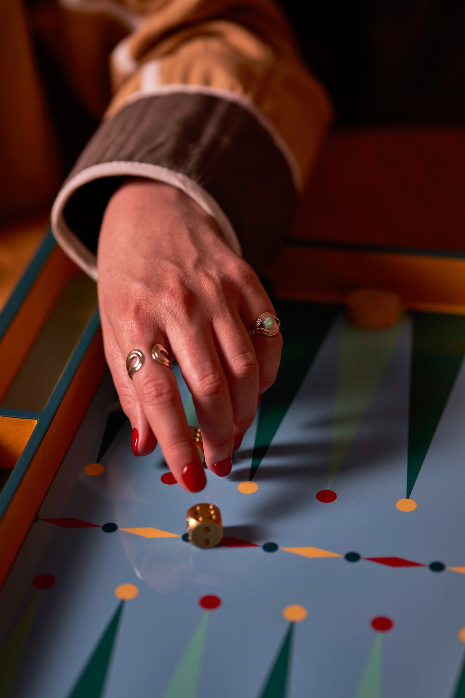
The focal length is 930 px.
Input: What is the distance between the camera and point x=322, y=410 in centimetres? Tell me briefly.
Output: Close to 56.3 cm.
Input: What is the distance between the camera and the brown cuff in centimetres? Tell me briefly.
Output: Close to 57.2 cm.
Input: What is the distance between the camera and the double-band ring at x=140, y=359 in centimetres? Tell me briefly.
Output: Close to 49.6 cm.
Input: What is the distance between the camera and point x=46, y=570 in centimetres? Tell me briefly.
Output: Close to 48.3 cm.
Input: What is the distance between the camera and point x=193, y=56 in centimetres? Tell me briefly.
Output: Close to 64.1 cm.
Input: What is the distance between the camera and point x=177, y=16 in centimetres? Tell me briefly.
Output: Close to 67.4 cm.
